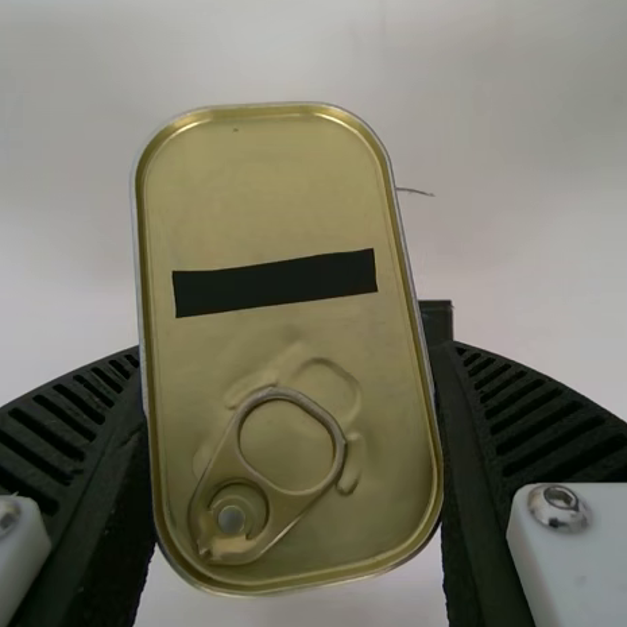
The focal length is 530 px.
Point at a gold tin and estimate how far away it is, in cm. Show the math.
Pixel: (295, 455)
Opposite edges: (263, 105), (306, 586)
Span in the image = sqrt((306 - 263)^2 + (586 - 105)^2) = 483 px
True span: about 9.7 cm
Distance = focal length * true span / span in the image = 530 * 9.7 / 483 = 10.6 cm
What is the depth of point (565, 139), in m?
0.286
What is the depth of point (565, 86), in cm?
28.5
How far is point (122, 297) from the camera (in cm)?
24.2
